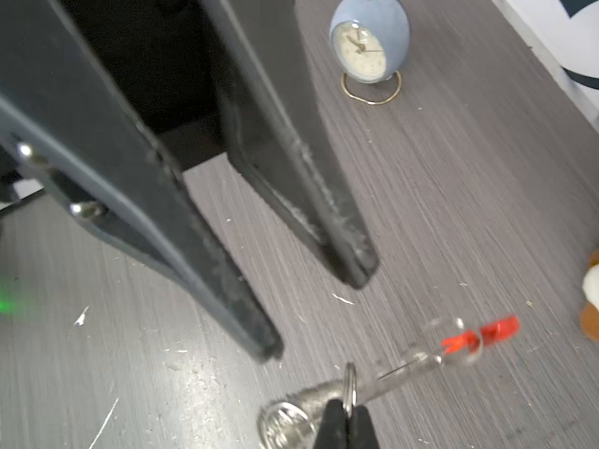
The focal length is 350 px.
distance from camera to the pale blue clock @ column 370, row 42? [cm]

35.6

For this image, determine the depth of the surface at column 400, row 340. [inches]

12.9

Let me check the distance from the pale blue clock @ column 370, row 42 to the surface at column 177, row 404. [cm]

39.8

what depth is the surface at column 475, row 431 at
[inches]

11.2

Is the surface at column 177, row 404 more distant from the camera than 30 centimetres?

Yes

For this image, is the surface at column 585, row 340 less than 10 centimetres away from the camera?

No

